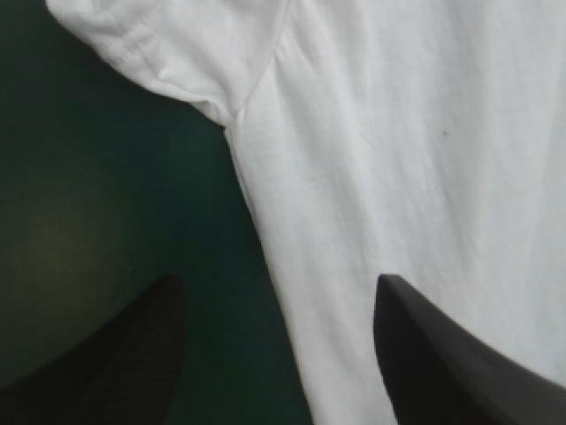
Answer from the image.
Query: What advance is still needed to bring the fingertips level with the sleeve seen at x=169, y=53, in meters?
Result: 0.079 meters.
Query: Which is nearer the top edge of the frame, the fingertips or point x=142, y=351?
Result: The fingertips are closer to the top edge than point x=142, y=351.
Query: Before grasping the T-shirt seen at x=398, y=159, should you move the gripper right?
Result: yes
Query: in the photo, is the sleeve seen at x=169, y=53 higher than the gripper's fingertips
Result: Yes.
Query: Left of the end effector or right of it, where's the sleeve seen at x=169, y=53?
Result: Left, judging by the image.
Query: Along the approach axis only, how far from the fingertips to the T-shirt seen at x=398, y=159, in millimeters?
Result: 80 millimeters more.
